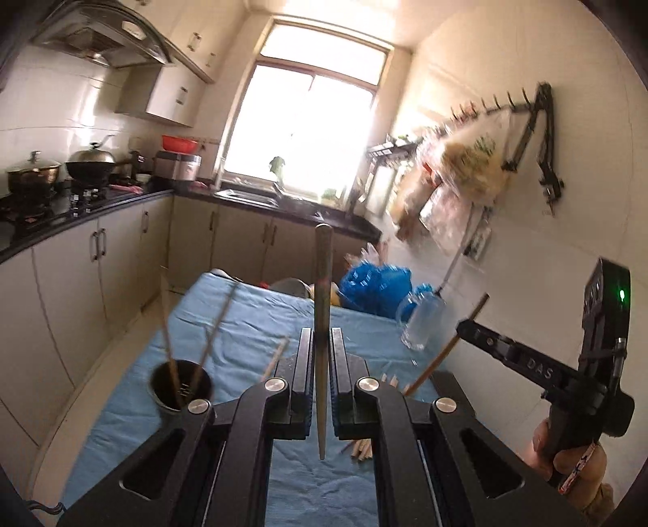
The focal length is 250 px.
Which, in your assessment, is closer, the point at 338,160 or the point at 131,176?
the point at 131,176

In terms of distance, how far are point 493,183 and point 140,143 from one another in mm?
2165

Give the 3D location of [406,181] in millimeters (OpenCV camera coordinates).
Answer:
(451, -475, 1208)

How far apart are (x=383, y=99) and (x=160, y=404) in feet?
7.635

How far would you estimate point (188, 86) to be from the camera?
127.0 centimetres

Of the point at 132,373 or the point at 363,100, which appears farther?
the point at 363,100

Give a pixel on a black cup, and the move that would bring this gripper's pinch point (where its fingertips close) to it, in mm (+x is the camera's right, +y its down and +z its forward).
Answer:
(185, 382), offset (-170, 104, 123)

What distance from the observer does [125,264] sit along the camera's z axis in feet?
3.311

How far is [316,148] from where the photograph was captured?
1941mm

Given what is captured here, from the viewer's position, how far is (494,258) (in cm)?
62.6

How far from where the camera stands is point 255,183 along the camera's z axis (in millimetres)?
2003

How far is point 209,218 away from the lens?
58.11 inches

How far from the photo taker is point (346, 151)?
77.33 inches

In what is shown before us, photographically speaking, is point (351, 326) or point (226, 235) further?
point (226, 235)

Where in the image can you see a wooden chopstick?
(324, 276)

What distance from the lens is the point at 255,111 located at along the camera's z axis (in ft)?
5.861

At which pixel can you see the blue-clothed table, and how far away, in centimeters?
(251,324), 53.0 centimeters

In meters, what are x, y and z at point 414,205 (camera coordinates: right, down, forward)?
(0.419, -0.297, 1.045)

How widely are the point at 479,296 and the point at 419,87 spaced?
1613 millimetres

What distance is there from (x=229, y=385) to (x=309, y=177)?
1937mm
